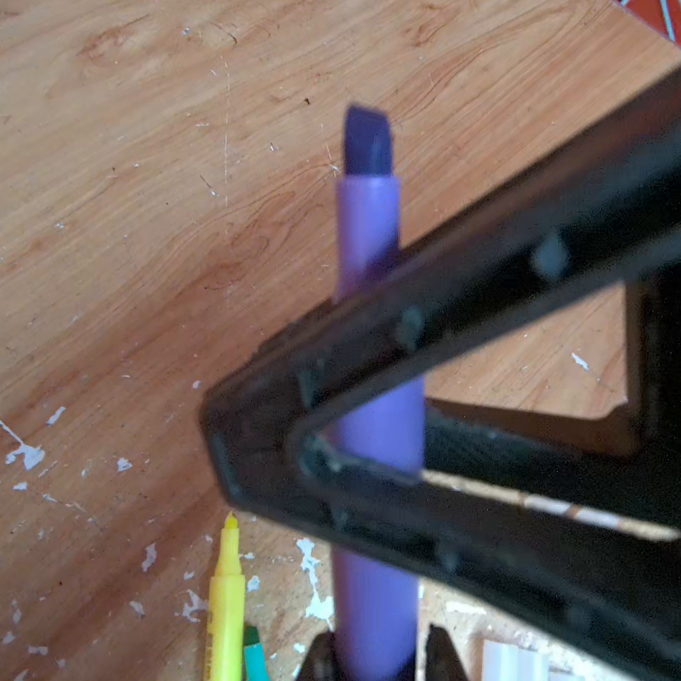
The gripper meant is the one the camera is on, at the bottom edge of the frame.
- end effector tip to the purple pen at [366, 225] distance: 78 millimeters.
